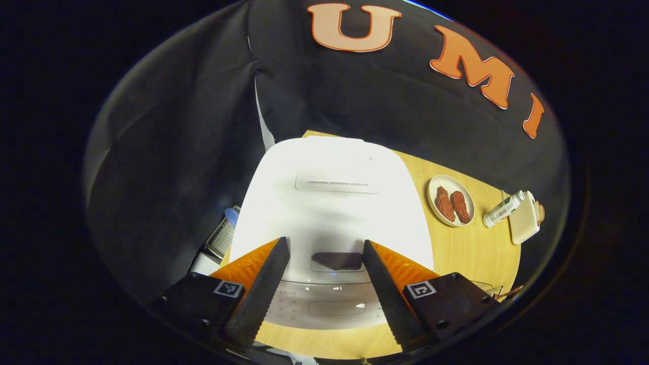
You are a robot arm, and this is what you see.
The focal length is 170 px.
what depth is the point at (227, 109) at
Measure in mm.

About 515mm

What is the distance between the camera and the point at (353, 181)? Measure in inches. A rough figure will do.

About 9in

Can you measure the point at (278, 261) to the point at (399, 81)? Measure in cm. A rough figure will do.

About 63cm

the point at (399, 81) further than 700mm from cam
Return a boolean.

False

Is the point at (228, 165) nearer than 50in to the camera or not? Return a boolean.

True

